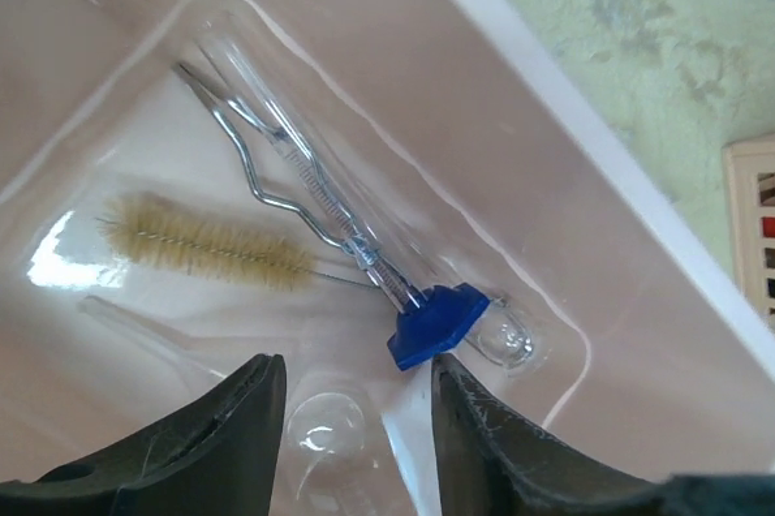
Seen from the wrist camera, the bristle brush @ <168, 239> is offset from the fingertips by 9.1 cm left.
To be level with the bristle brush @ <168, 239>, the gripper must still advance 10.0 cm.
